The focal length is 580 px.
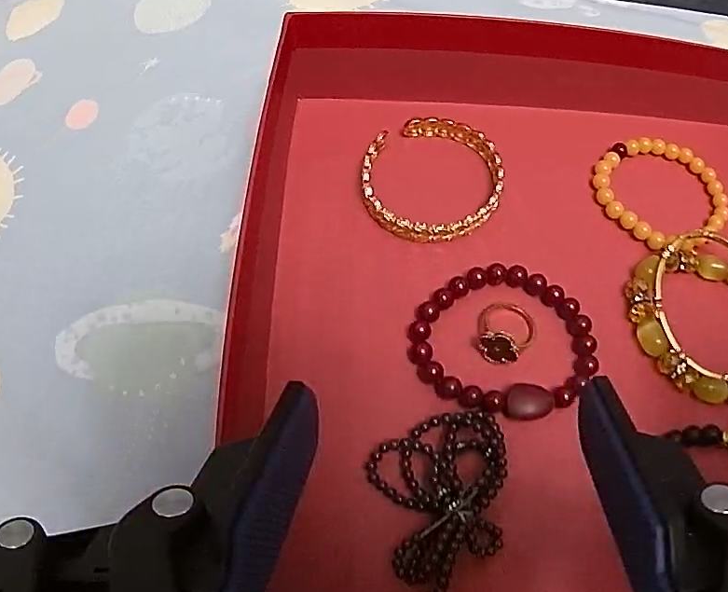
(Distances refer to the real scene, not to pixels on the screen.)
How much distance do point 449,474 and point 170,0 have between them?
289mm

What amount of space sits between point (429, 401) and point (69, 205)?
0.559 feet

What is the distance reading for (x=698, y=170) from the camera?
226mm

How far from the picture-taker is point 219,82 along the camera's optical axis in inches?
10.08

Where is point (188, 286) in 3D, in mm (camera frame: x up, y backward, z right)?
(3, -208, -66)

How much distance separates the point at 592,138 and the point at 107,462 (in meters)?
0.24

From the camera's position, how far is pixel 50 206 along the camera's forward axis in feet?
0.74

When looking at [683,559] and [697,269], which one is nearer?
[683,559]

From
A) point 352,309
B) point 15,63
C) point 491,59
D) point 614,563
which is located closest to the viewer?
point 614,563

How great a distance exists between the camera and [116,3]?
0.29 meters

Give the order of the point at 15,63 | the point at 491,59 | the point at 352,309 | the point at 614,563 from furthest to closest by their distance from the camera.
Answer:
the point at 15,63, the point at 491,59, the point at 352,309, the point at 614,563

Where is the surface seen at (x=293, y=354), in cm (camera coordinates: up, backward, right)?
(-2.0, -19.5, -2.4)

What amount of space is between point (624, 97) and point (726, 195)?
68 millimetres

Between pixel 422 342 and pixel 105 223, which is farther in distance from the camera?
pixel 105 223

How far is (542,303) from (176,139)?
170 millimetres

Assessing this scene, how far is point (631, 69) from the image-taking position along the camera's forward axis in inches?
8.68

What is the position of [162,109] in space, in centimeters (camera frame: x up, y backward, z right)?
(8.4, -24.9, -9.7)

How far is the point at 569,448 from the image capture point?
0.18 metres

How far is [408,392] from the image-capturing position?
0.19 m

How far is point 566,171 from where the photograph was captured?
0.755 ft

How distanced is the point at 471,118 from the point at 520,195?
4.5 centimetres

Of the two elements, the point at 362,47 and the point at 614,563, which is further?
the point at 362,47

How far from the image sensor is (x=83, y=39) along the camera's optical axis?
0.902 feet
